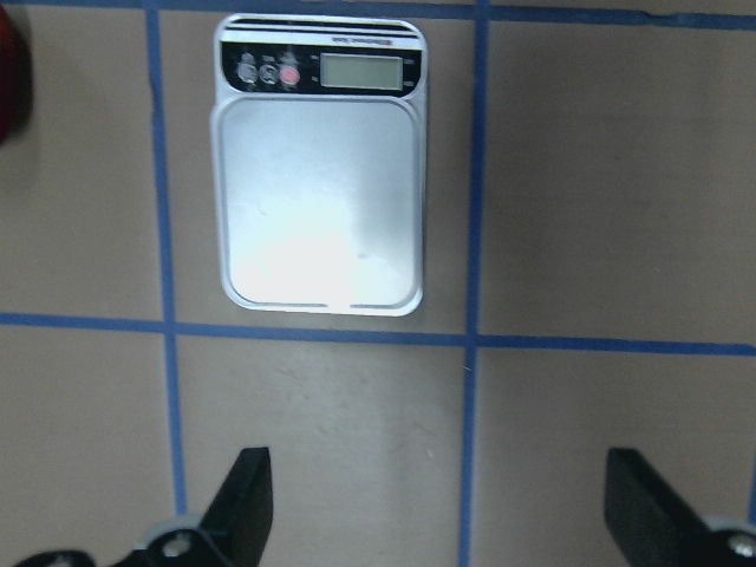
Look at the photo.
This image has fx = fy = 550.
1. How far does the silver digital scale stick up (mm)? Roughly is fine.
24 mm
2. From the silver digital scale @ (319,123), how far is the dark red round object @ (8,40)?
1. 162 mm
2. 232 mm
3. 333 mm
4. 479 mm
2. 232 mm
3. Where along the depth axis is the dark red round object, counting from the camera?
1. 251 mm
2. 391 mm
2. 391 mm
